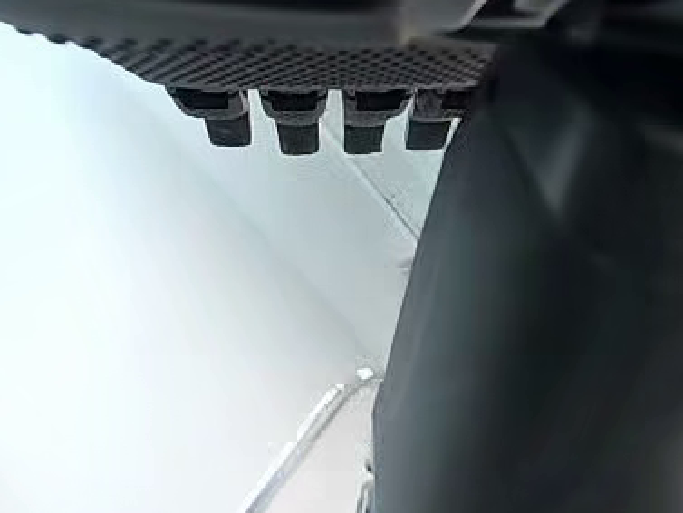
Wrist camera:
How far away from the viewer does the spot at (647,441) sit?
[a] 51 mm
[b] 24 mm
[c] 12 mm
a
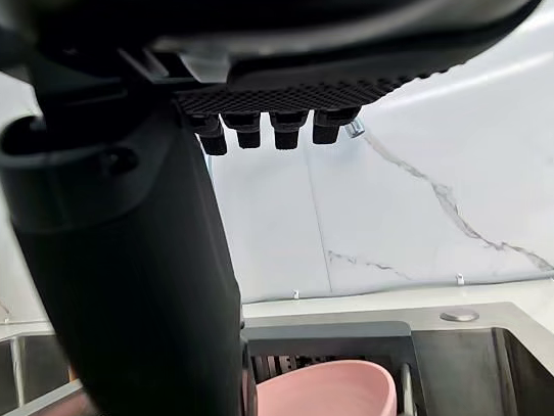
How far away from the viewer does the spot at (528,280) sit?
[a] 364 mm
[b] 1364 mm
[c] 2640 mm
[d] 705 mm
a
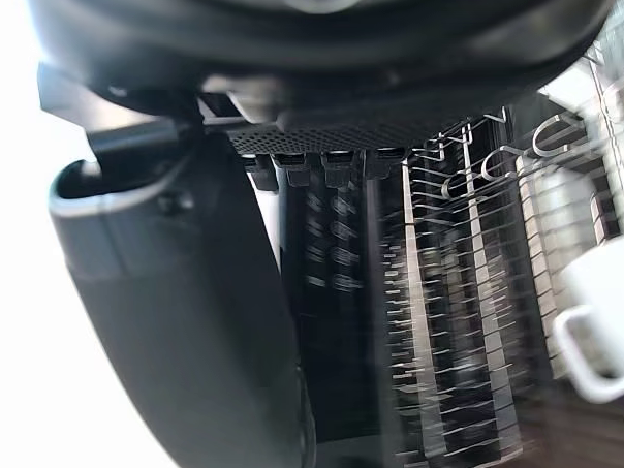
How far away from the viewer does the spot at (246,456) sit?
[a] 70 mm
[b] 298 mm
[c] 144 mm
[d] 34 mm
a
